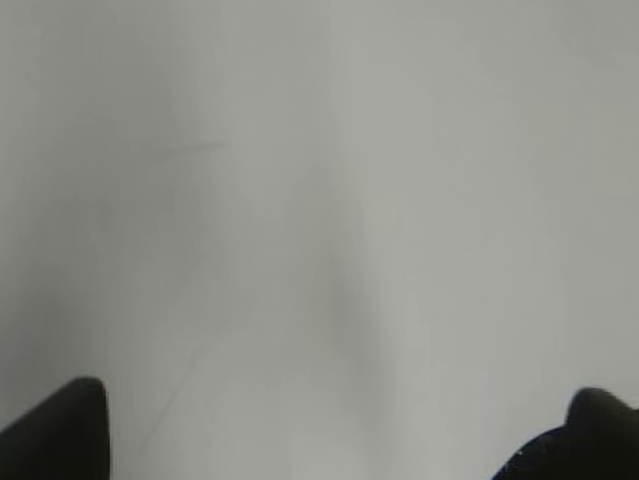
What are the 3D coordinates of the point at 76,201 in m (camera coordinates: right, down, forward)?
(-0.112, -0.018, 0.315)

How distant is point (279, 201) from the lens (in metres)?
0.31

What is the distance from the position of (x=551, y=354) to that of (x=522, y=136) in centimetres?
9.9

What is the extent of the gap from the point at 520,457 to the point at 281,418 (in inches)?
4.03

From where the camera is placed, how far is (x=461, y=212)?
0.30 m

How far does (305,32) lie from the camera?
32.5cm

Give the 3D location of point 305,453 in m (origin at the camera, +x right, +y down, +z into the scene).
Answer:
(-0.006, 0.091, 0.288)

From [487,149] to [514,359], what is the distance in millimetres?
96

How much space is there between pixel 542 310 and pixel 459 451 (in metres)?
0.07

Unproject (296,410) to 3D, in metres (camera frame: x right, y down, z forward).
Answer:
(-0.010, 0.074, 0.292)

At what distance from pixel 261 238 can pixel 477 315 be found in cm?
10.2

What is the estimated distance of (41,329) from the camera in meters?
0.30

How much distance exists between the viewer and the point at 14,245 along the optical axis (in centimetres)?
31.2

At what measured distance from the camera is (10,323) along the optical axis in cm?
30.5

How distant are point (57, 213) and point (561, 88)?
0.24 metres

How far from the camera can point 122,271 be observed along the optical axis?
307 millimetres

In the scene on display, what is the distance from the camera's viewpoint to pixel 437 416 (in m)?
0.29

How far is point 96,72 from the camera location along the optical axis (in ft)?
1.07
